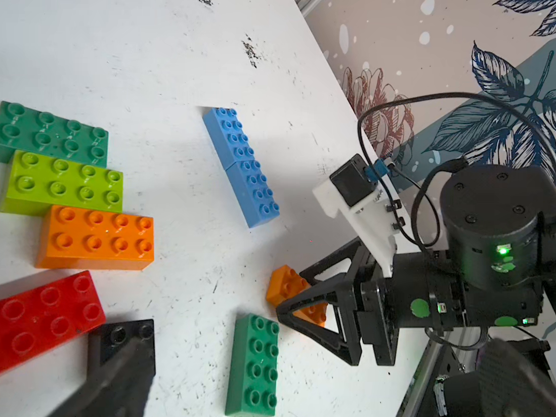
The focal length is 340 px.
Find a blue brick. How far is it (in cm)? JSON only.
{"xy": [260, 209], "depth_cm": 34.8}
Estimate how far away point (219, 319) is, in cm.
27.8
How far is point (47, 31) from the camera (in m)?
0.29
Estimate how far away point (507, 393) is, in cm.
8.2
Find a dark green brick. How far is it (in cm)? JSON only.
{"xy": [250, 403], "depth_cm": 24.0}
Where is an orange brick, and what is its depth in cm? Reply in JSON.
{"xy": [85, 238], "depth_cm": 21.4}
